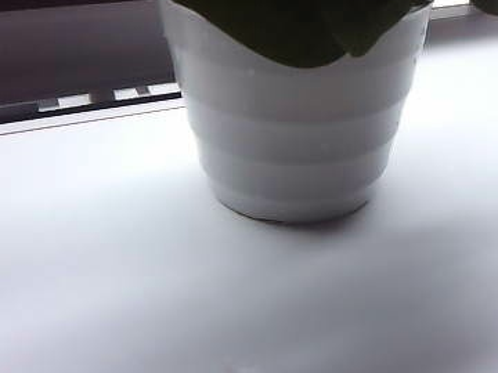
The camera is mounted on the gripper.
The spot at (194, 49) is 11.1 cm above the table.
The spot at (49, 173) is 0.0 cm above the table.
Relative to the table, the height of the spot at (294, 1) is 16.0 cm.
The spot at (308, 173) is 4.0 cm above the table.
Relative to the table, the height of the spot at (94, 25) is 3.8 cm.
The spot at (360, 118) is 7.5 cm above the table.
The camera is 23.0 cm above the table.
